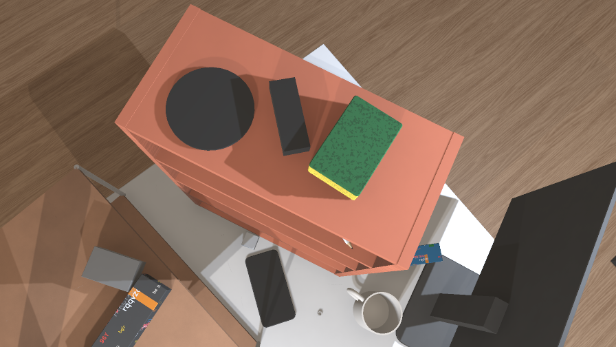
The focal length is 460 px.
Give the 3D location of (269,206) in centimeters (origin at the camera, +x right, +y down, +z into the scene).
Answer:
(-5.5, 4.7, 64.8)

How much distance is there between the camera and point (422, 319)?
3.366 ft

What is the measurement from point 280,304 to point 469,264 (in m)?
0.45

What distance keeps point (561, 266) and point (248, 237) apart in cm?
61.0

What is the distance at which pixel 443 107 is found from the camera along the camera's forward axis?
6.602ft

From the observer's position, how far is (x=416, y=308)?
103.0 centimetres

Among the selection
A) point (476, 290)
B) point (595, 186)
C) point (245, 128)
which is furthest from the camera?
point (476, 290)

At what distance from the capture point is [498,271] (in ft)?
2.90

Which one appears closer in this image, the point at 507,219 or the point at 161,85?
the point at 161,85

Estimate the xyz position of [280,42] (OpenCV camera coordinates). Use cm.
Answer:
(-12.3, -57.9, 202.8)

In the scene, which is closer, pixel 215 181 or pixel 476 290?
pixel 215 181

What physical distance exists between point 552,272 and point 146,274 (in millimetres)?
643

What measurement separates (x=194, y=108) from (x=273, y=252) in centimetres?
57.1

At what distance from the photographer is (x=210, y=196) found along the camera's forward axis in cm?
78.1

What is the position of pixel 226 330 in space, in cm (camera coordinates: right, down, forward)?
(-17.5, 33.6, 98.7)

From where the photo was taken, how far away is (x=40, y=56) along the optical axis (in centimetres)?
193.3

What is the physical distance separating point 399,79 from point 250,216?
4.701 ft

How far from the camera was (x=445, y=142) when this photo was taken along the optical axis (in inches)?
21.48

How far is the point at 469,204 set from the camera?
6.295 ft

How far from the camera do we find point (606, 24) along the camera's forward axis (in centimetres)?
217.3

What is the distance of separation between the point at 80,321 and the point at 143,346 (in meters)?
0.11

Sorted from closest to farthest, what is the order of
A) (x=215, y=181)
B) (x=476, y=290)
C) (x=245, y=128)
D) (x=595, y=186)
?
1. (x=245, y=128)
2. (x=215, y=181)
3. (x=595, y=186)
4. (x=476, y=290)
